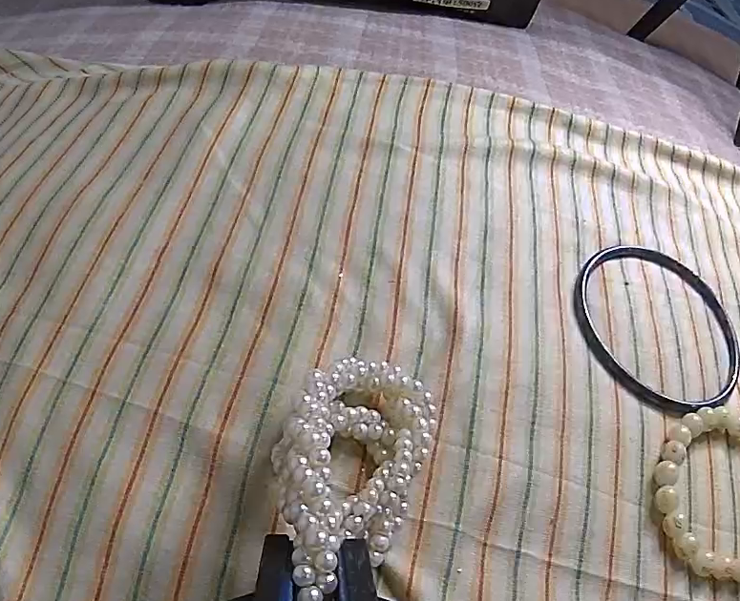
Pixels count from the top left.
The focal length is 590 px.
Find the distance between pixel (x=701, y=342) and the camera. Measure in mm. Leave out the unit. 189
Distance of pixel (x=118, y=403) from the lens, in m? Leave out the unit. 0.141
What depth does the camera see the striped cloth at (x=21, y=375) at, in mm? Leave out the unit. 140
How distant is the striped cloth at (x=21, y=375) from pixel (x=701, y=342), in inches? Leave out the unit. 8.7
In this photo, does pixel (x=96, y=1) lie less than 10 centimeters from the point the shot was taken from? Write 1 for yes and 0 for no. 0
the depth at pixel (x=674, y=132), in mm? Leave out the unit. 282
